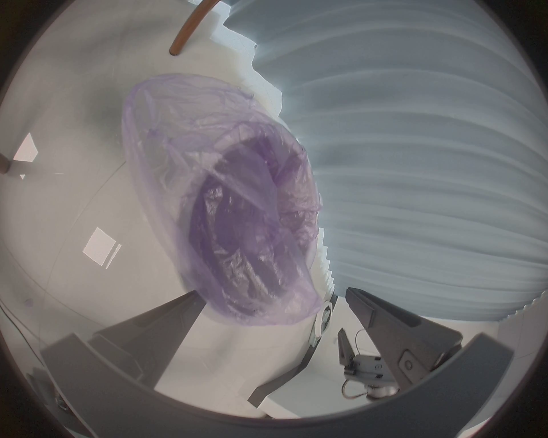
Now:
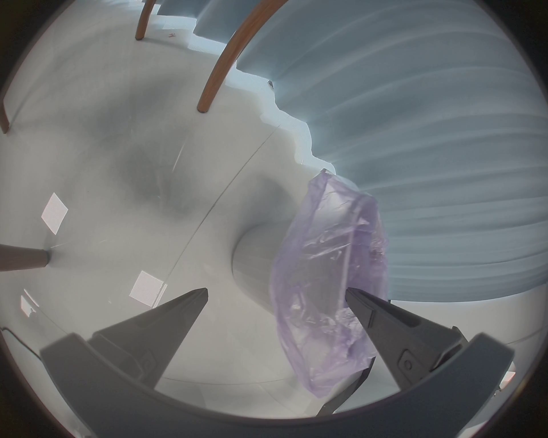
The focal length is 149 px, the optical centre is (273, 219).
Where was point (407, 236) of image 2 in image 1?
[361, 232]
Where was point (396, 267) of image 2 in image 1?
[347, 263]
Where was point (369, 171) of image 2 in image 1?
[333, 154]
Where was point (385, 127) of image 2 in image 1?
[356, 109]
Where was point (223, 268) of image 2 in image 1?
[145, 206]
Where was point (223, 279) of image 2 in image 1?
[144, 217]
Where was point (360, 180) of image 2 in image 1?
[322, 162]
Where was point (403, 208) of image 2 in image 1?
[362, 201]
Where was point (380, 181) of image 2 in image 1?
[342, 166]
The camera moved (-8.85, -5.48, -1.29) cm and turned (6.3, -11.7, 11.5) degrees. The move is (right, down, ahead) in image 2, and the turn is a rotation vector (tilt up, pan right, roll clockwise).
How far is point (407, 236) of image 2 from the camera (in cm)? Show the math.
Match in image 1: (361, 232)
Lens distortion: too large to triangulate
Depth ~ 59.1 cm
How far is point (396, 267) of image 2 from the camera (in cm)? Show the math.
Match in image 1: (347, 263)
Lens distortion: too large to triangulate
Depth ~ 86.6 cm
